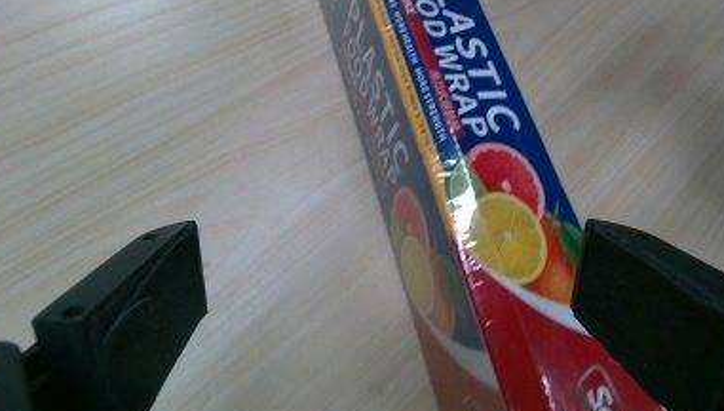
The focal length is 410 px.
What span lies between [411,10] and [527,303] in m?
0.119

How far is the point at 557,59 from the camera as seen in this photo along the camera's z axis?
10.17 inches

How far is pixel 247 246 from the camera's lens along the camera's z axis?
0.172 m

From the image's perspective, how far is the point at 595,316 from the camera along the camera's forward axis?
3.38 inches

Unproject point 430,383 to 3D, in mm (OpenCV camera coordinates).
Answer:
(28, 73, 168)

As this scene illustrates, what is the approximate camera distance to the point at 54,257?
15.3 centimetres

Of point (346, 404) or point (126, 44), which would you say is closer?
point (346, 404)

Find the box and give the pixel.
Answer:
[476, 191]

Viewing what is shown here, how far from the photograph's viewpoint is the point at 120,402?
0.201 feet

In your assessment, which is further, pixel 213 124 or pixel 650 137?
pixel 650 137

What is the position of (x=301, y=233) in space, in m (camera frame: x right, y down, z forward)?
(-0.027, 0.012, 0.180)

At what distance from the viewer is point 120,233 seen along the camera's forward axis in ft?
0.532

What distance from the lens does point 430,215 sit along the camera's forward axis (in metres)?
0.148

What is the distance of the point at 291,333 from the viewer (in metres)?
0.163

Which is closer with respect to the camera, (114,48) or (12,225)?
(12,225)

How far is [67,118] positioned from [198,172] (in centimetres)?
6.1

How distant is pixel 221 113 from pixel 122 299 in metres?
0.145

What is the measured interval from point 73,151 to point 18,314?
0.223 ft
